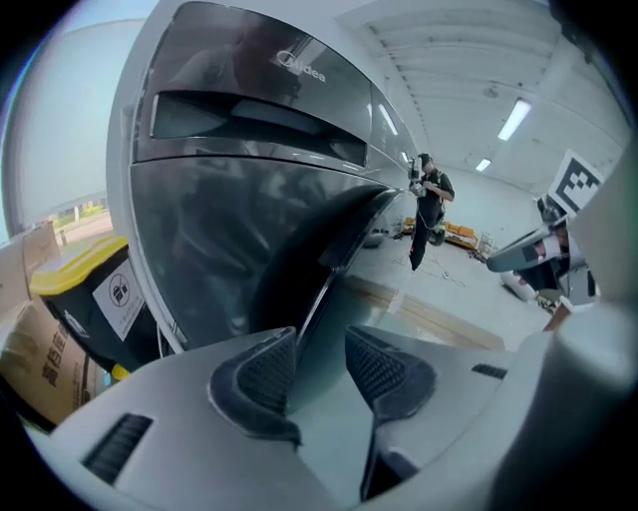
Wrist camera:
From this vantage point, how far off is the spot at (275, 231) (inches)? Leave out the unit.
4.4
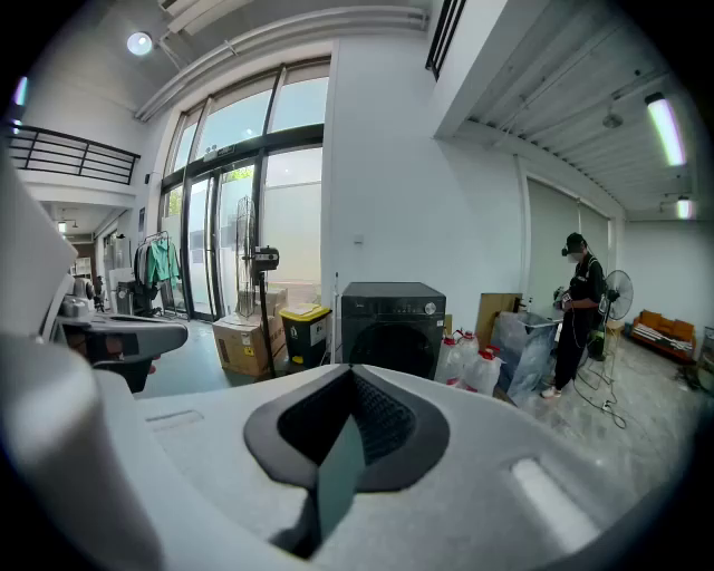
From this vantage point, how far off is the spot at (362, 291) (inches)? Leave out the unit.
40.4
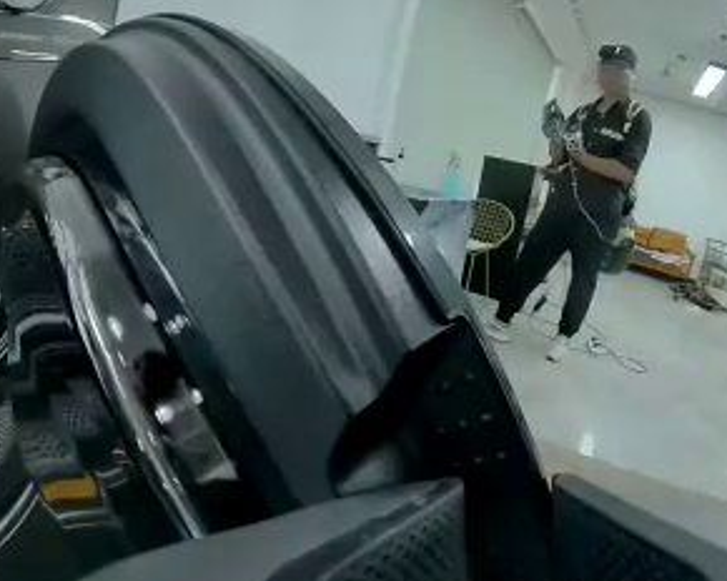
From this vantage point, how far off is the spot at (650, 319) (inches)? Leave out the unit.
104.3
